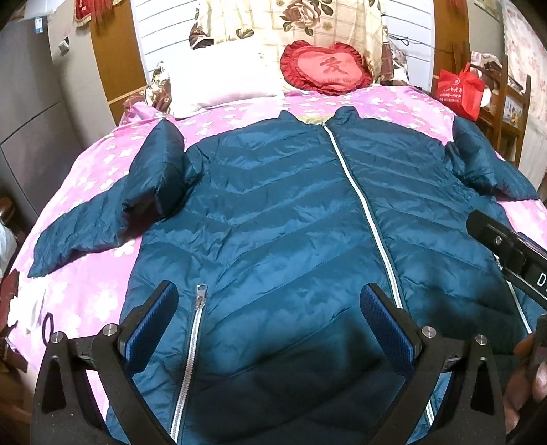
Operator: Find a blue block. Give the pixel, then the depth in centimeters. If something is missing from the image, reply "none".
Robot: none
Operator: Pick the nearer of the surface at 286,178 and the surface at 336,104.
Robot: the surface at 286,178
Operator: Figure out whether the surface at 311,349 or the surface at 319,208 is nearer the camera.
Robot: the surface at 311,349
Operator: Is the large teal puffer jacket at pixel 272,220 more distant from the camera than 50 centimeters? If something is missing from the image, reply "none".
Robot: no
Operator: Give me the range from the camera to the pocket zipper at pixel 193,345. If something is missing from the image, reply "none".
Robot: 14.4 centimeters
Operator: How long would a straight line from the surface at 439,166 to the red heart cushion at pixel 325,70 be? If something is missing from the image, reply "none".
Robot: 79.4 centimeters
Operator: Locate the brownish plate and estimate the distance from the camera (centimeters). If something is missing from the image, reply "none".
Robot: none
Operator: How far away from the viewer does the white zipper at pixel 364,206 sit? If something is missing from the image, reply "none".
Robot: 25.0 centimeters
